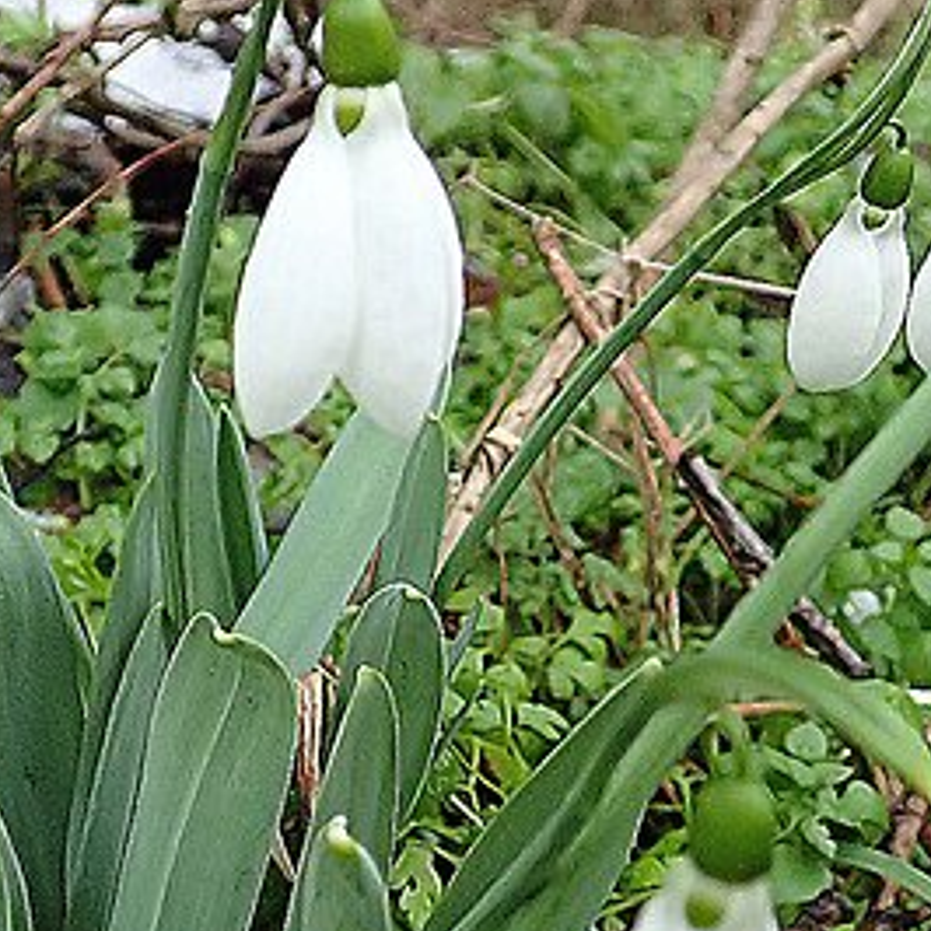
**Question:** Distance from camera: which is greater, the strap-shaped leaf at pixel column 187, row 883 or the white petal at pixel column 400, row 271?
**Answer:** The strap-shaped leaf

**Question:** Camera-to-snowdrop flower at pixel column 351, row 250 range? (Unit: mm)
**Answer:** 186 mm

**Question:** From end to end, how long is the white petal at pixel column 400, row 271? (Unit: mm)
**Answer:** 24 mm

